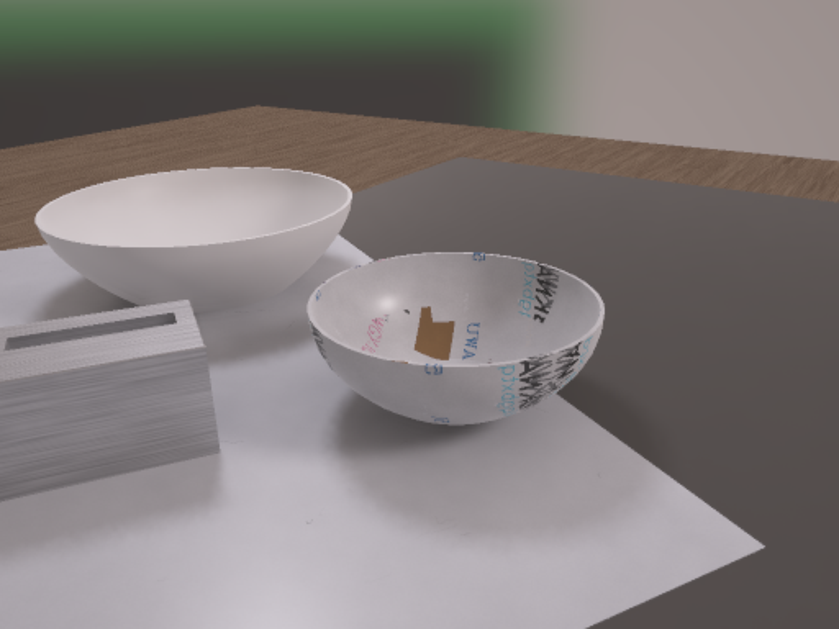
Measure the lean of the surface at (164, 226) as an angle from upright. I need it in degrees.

43

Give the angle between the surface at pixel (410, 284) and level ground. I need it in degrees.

69

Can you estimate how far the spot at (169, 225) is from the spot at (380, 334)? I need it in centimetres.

23.5

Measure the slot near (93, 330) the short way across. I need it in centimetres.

1.2

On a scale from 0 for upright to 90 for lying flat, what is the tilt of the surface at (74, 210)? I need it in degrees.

22

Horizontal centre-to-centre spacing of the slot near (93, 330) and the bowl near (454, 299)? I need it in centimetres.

14.6

